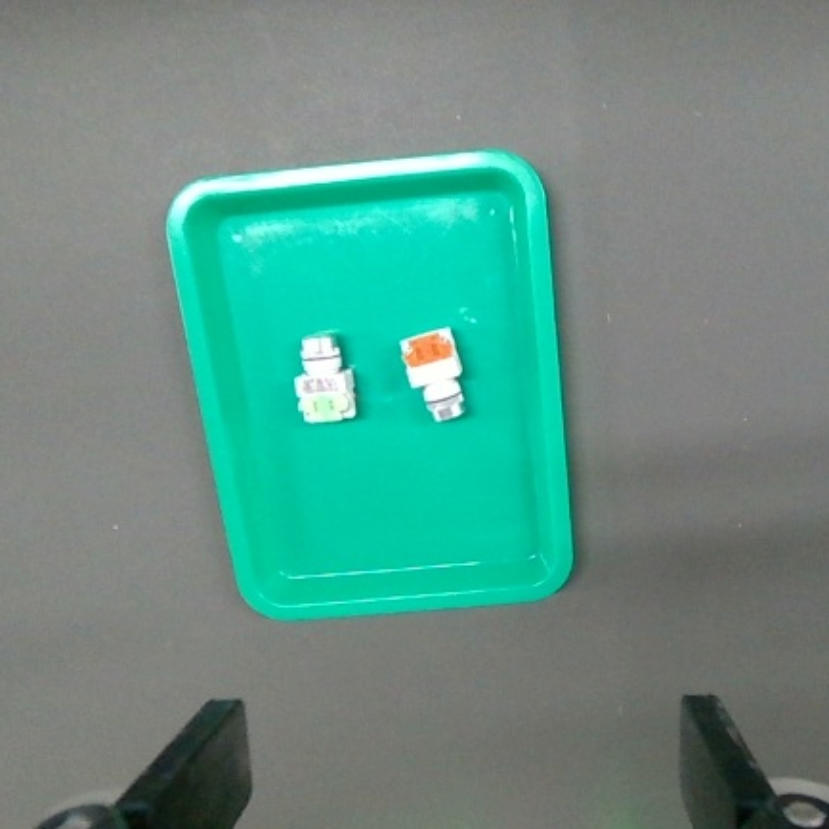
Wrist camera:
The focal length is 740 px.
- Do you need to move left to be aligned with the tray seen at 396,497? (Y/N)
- Y
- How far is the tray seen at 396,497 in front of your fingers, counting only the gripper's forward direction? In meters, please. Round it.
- 0.42m
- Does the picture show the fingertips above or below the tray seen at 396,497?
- below
